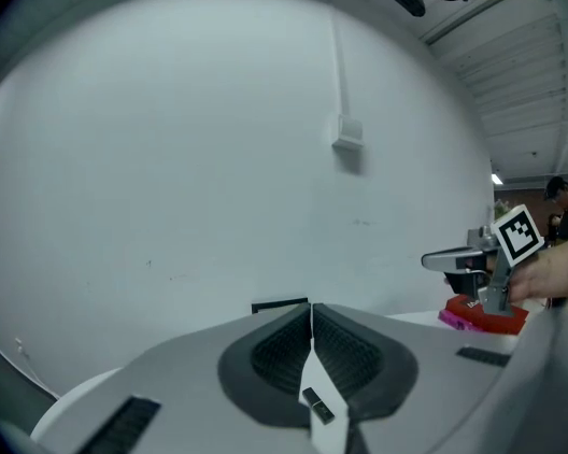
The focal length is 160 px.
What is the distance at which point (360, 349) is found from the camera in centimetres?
5.8

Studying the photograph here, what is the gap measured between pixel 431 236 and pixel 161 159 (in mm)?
1005

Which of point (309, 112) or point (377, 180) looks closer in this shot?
point (309, 112)

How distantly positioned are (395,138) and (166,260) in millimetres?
830

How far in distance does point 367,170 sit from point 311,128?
219 mm

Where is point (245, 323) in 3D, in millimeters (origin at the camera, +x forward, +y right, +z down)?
(84, -23, 54)

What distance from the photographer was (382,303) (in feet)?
1.628

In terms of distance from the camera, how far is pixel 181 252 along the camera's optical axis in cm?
36.5

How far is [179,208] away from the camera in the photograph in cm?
36.0

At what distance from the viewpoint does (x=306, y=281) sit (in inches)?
17.02

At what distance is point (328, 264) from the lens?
44.5 centimetres

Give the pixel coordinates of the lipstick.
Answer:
[317,407]

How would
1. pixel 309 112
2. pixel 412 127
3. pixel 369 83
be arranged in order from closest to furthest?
1. pixel 309 112
2. pixel 369 83
3. pixel 412 127

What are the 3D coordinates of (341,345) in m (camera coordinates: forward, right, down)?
(0.072, 0.029, 0.064)

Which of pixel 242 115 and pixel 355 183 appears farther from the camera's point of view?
pixel 355 183

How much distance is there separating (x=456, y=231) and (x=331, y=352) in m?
1.076

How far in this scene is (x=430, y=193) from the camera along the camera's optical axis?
21.21 inches

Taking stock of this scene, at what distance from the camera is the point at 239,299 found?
39.7 cm
